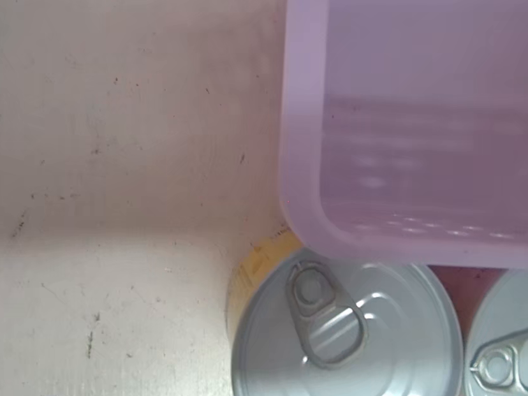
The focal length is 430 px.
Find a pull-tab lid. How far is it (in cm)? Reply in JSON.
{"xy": [347, 338], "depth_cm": 14.0}
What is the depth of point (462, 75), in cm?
20.4
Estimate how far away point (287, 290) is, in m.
0.137
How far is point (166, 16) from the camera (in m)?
0.186
